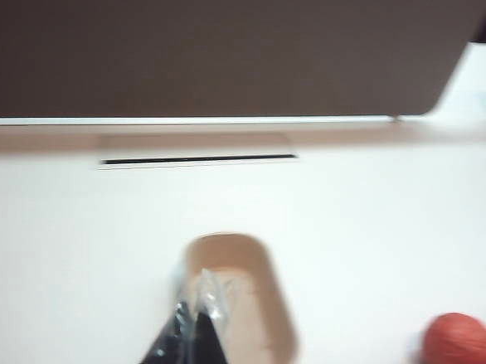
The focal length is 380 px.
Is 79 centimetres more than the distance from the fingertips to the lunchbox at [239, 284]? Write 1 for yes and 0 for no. 1
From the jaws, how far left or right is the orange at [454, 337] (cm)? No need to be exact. From here, 25 centimetres right.
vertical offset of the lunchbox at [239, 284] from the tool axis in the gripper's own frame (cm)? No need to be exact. Shift 30 centimetres down.
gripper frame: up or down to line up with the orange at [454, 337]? You'd move down.
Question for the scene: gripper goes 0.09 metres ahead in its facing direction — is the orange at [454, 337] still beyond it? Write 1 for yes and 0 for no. 1
